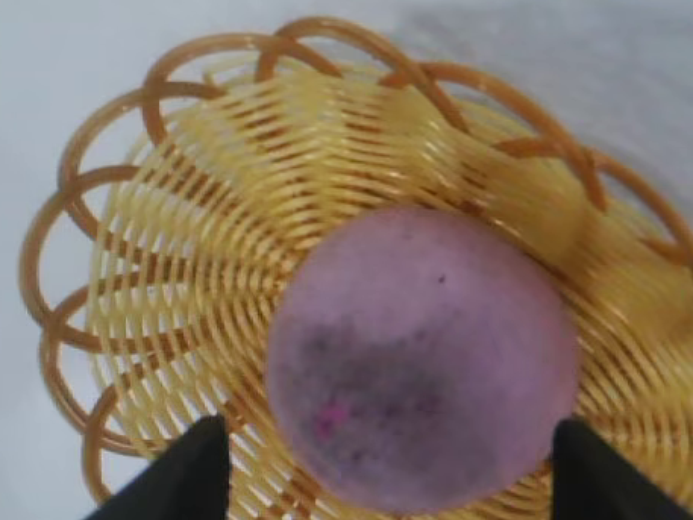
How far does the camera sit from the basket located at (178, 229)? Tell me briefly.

17.9 cm or so.

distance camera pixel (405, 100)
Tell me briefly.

About 15.0 cm from the camera.

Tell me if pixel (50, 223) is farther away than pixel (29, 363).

No

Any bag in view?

No

